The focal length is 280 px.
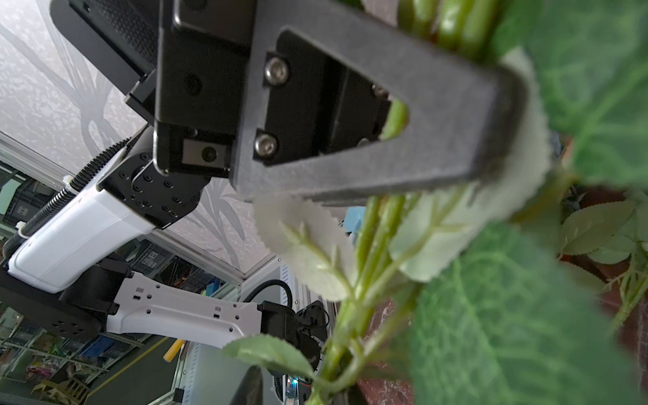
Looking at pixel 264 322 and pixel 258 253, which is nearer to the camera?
pixel 264 322

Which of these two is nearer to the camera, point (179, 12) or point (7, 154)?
point (179, 12)

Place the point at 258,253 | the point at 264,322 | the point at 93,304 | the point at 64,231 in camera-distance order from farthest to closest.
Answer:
1. the point at 258,253
2. the point at 264,322
3. the point at 93,304
4. the point at 64,231

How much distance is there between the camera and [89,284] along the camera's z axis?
0.30 m

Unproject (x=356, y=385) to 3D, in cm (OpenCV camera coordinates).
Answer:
(0.9, 4.9, 8.1)

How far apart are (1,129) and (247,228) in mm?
517

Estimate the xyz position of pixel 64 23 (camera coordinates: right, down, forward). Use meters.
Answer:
(-0.137, -0.088, 0.140)

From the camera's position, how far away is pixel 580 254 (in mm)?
326

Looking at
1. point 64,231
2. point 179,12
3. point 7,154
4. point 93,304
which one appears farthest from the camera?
point 7,154

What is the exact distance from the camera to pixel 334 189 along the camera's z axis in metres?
0.07

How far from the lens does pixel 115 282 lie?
1.061 feet

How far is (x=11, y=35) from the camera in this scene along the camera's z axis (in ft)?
1.35

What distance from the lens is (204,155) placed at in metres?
0.11

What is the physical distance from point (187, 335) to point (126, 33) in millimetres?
344

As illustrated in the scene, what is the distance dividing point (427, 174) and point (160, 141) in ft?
0.30

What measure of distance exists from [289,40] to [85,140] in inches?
25.54

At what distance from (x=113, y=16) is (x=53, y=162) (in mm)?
621

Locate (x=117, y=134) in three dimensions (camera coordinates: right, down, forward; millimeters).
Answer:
(-414, -127, 530)

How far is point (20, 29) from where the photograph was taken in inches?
16.18

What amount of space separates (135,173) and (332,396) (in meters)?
0.19

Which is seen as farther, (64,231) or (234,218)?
(234,218)

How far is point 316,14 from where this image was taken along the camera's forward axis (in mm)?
75

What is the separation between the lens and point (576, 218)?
321mm
